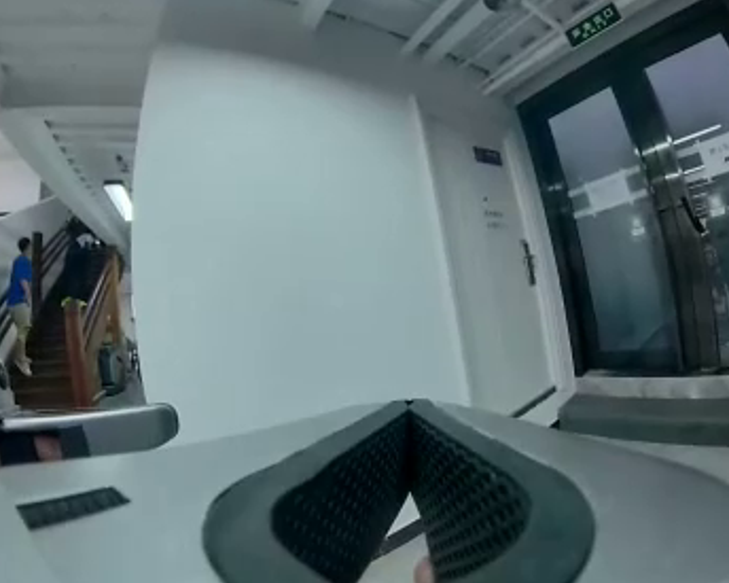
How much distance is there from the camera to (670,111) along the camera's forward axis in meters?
1.308

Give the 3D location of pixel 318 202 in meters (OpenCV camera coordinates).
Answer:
(-0.204, -0.383, 1.357)

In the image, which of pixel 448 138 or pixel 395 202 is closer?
pixel 395 202

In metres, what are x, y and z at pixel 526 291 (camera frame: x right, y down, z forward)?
(1.136, 0.020, 2.073)

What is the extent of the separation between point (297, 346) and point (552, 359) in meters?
1.878

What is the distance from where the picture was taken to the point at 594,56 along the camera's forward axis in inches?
62.31

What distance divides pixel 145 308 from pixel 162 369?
0.708 ft

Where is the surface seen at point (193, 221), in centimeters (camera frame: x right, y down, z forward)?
(-63.7, -24.4, 111.5)

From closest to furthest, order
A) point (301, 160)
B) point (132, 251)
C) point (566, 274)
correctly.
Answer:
point (132, 251) → point (301, 160) → point (566, 274)

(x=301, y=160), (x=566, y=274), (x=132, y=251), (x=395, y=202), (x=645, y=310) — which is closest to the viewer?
(x=132, y=251)

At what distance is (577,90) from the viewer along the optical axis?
182.7 centimetres

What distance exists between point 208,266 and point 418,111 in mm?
1419

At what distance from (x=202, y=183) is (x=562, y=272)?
2.470 meters

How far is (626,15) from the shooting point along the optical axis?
1.138 meters

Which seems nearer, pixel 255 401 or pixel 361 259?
pixel 255 401

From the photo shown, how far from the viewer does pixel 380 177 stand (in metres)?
1.529

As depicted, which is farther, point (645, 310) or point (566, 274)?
point (566, 274)

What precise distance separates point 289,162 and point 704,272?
8.235ft

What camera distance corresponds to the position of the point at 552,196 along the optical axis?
7.353 feet

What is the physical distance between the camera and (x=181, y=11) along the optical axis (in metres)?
1.069

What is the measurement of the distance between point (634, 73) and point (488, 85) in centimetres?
111.0

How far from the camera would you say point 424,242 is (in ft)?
5.330

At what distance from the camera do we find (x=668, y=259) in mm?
1560
